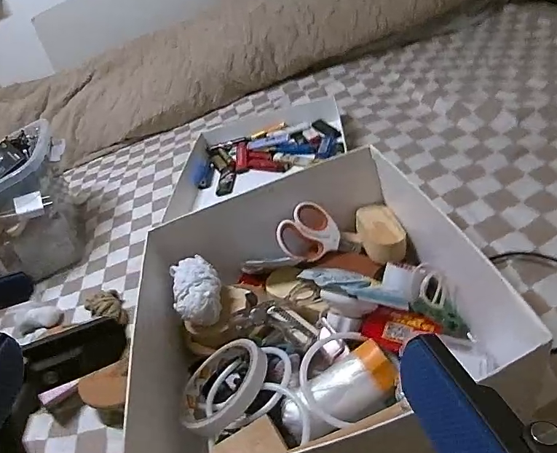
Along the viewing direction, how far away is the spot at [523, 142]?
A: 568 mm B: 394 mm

A

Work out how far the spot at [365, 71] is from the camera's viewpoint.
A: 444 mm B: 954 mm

B

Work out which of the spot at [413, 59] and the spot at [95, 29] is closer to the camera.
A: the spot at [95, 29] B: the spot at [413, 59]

B

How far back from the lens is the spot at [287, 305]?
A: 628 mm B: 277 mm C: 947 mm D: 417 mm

D

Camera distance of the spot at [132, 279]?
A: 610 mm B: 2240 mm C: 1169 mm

A

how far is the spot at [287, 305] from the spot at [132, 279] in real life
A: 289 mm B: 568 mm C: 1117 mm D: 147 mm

A

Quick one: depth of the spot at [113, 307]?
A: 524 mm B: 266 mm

A

